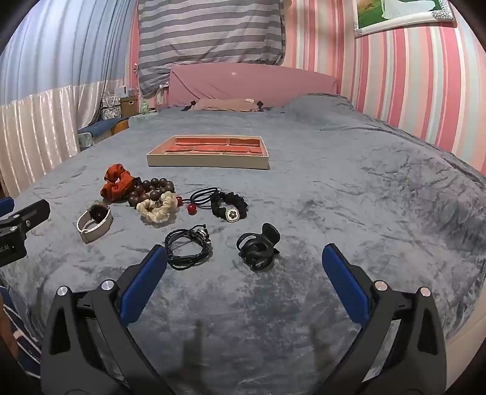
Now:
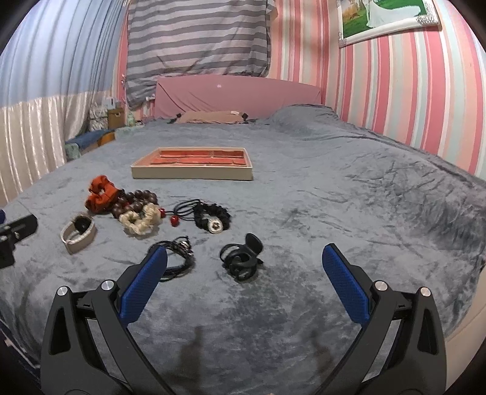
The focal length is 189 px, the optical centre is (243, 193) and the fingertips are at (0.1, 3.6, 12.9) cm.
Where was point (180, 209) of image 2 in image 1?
[197, 198]
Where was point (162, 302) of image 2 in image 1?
[179, 290]
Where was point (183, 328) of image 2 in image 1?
[199, 316]
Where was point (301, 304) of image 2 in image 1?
[314, 295]
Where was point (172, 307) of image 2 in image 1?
[189, 295]
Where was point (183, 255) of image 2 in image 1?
[200, 244]
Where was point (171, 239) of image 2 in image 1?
[188, 227]
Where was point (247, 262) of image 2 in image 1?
[264, 251]
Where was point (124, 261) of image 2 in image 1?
[142, 249]
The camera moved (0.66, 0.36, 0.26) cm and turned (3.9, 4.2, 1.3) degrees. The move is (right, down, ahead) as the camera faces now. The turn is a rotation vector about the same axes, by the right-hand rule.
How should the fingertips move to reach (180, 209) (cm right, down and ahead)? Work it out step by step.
Same point in image 1: (197, 198)
Lens distortion: small
Without the rotation = (197, 198) rotated by (-3.9, -4.2, -1.3) degrees = (182, 212)
Disparity in y = 212 - 209 = 3 px, too small to triangulate
Depth ~ 33.6 cm
Right of the camera ~ -11.7 cm
Down from the camera ~ 3.1 cm
From the fingertips = (right, down, depth) - fingertips = (-11.7, 3.1, 33.6) - (0.1, 3.6, 12.9) = (-11.8, -0.5, 20.7) cm
Is that point where the fingertips would close? no
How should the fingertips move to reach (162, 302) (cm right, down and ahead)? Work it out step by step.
Same point in image 1: (179, 290)
Lens distortion: too large to triangulate
Depth ~ 16.3 cm
Right of the camera ~ -8.6 cm
Down from the camera ~ 11.6 cm
From the fingertips = (right, down, depth) - fingertips = (-8.6, 11.6, 16.3) - (0.1, 3.6, 12.9) = (-8.7, 8.0, 3.4) cm
Is that point where the fingertips would close? no
